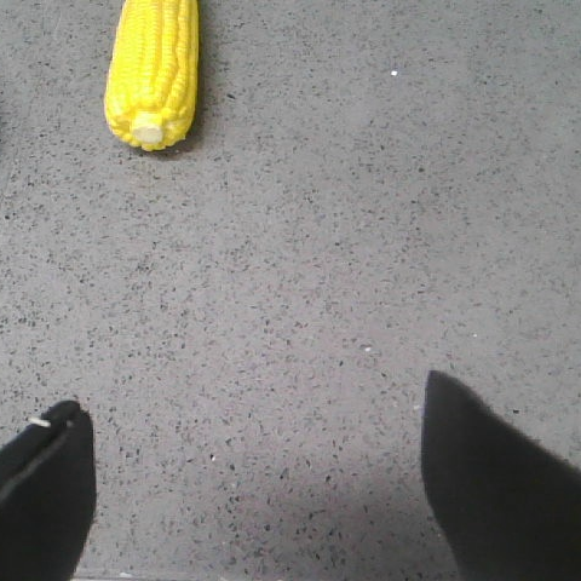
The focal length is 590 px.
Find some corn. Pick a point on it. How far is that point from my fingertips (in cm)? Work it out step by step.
Where the fingertips would meet: pixel (265, 440), depth: about 11.7 cm
Corn: pixel (150, 97), depth: about 31.7 cm
Forward = object depth - fingertip depth = 31.7 - 11.7 = 20.0 cm
Right of the fingertips: about -5.6 cm
Down from the fingertips: about -12.7 cm
Straight-line distance = sqrt(forward^2 + right^2 + down^2) = sqrt(20.0^2 + (-5.6)^2 + (-12.7)^2) = 24.3 cm
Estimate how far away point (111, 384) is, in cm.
27.9
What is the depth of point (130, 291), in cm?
30.5
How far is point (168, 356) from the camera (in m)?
0.29
